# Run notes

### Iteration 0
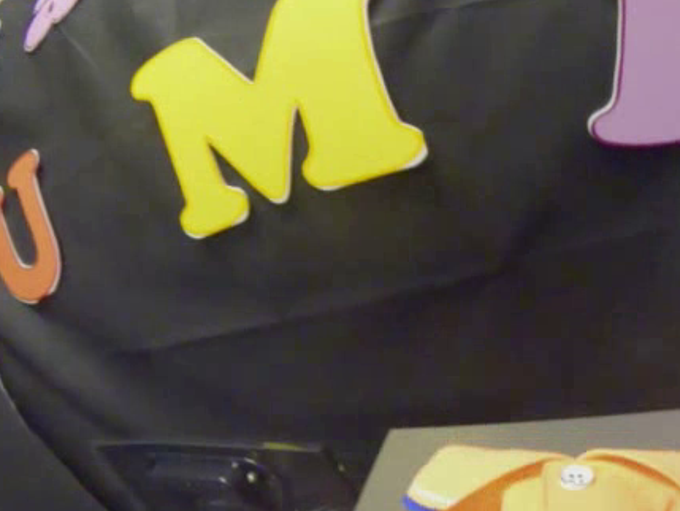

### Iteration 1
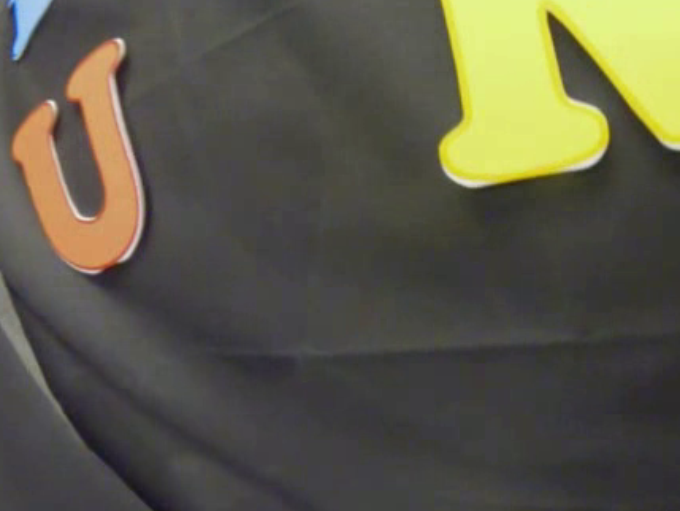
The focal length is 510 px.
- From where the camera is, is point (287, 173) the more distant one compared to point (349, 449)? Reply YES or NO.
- NO
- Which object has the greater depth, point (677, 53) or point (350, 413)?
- point (350, 413)
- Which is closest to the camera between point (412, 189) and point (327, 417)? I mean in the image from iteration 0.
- point (412, 189)
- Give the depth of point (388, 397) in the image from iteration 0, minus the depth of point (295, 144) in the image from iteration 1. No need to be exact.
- 12 inches
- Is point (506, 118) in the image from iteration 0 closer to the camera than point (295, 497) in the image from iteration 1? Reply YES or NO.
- YES
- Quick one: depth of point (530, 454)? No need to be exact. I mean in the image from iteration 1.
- 19 inches
